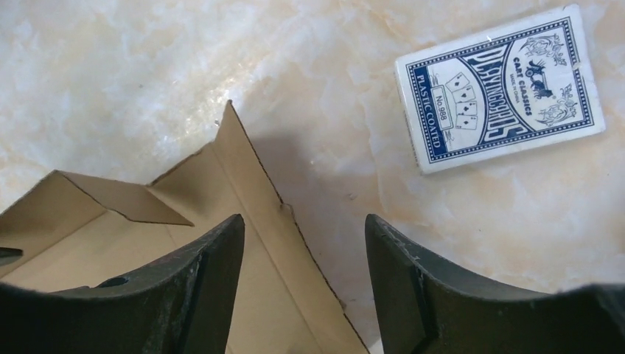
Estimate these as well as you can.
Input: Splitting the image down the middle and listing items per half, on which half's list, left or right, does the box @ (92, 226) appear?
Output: left
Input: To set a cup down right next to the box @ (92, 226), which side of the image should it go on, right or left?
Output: left
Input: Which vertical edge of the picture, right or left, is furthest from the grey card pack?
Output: left
